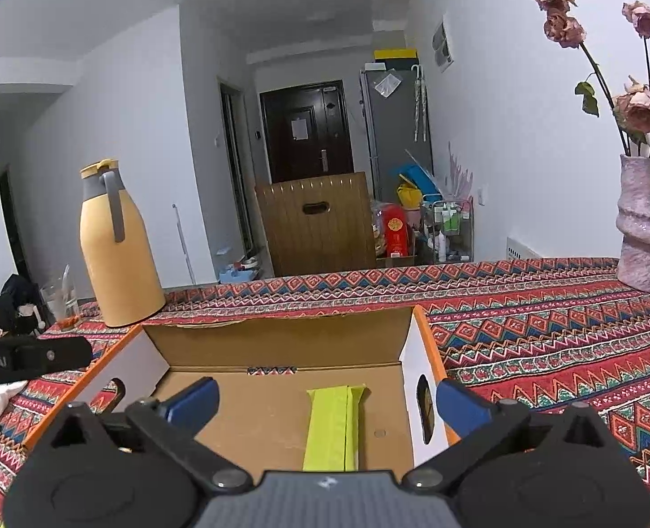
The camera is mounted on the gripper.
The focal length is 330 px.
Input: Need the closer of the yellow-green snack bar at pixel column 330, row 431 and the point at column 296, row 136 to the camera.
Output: the yellow-green snack bar at pixel column 330, row 431
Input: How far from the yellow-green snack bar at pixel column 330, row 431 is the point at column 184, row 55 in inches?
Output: 123.2 in
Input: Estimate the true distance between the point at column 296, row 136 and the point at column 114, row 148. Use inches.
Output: 105.3 in
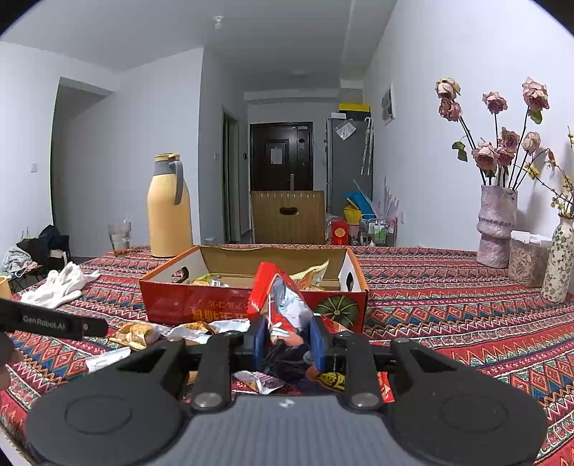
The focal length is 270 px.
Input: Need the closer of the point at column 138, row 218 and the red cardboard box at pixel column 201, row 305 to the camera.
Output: the red cardboard box at pixel column 201, row 305
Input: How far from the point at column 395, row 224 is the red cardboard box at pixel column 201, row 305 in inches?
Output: 82.6 in
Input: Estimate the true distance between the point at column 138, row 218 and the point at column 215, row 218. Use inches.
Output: 40.2 in
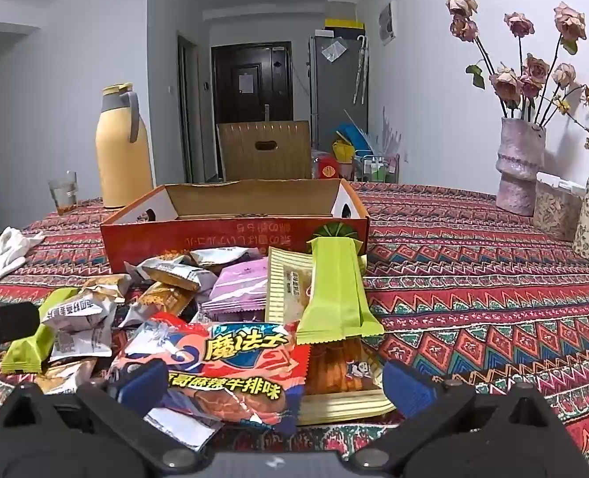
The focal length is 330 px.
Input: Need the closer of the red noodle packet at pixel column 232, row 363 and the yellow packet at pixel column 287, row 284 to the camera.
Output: the red noodle packet
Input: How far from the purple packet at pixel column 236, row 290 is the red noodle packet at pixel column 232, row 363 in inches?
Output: 4.0 in
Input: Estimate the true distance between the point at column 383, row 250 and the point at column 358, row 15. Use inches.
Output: 144.2 in
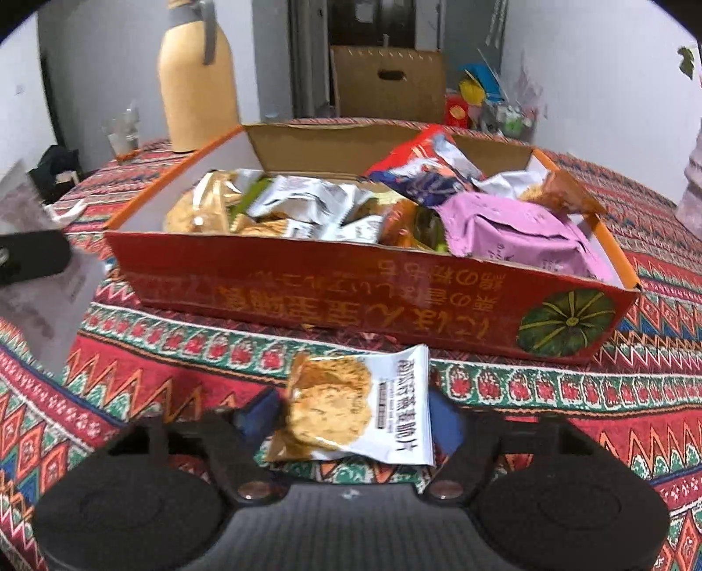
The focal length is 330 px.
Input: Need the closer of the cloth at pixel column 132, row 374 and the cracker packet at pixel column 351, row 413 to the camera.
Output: the cracker packet
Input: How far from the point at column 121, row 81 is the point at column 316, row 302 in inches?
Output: 143.4 in
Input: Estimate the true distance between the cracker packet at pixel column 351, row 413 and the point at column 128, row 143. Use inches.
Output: 27.2 in
